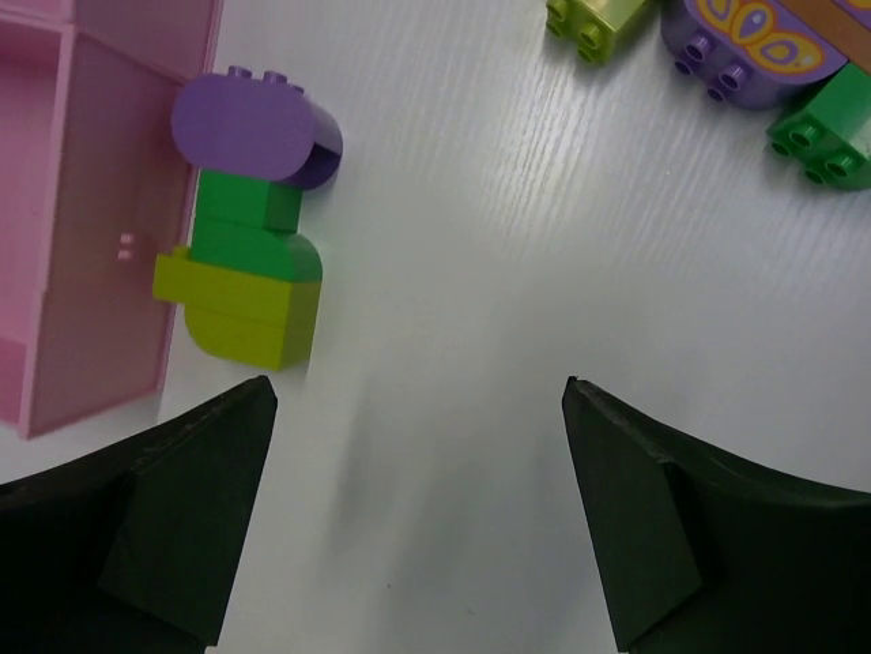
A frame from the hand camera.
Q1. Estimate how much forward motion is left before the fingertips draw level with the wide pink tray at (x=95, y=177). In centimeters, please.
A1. 9.4cm forward.

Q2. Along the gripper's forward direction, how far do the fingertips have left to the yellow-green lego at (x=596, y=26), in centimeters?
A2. Approx. 11.9cm.

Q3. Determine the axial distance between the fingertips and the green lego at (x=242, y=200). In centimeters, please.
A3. The green lego at (x=242, y=200): 9.7cm.

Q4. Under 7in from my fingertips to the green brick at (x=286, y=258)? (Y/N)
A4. Y

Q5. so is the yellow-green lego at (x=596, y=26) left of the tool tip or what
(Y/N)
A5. N

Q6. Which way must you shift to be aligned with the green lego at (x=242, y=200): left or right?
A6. Going by the photo, left.

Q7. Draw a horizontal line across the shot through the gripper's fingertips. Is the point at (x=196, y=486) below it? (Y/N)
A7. Y.

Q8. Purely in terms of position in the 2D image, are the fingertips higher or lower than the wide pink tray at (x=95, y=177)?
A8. The fingertips are lower in the 2D image.

